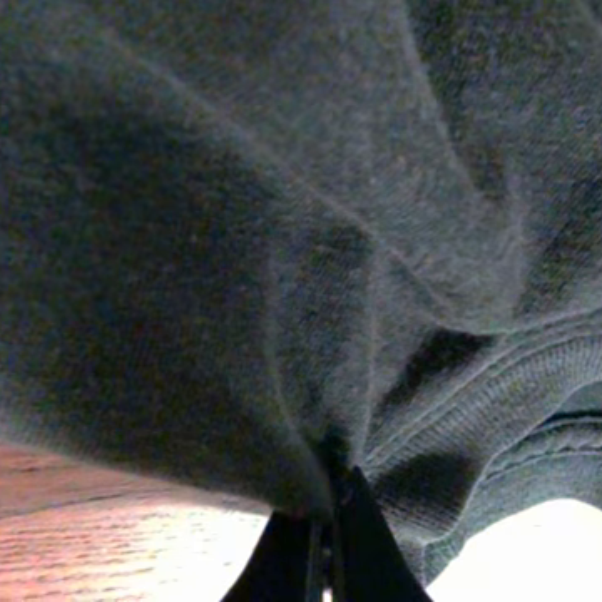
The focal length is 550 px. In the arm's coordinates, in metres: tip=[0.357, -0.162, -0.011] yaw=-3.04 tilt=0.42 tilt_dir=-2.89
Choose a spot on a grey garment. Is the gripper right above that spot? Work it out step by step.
Grey garment: at (226, 236)
Where the gripper would land: (319, 482)
Gap right in the image ~ -0.012 m
Gap up in the image ~ 0.046 m
Image right, in the arm's axes = (cos(yaw), sin(yaw)) = (cos(-3.04), sin(-3.04)) = (-0.995, -0.101)
Image up, in the arm's axes = (-sin(yaw), cos(yaw)) = (0.101, -0.995)
Move = gap right * image right + gap up * image up = -0.012 * (-0.995, -0.101) + 0.046 * (0.101, -0.995) = (0.017, -0.045) m
New position = tip + move = (0.357, -0.162) + (0.017, -0.045) = (0.374, -0.207) m
Length of the move = sqrt(0.017**2 + (-0.045)**2) = 0.048 m
Lined up (within 0.02 m)? 0.048 >= 0.02, so no
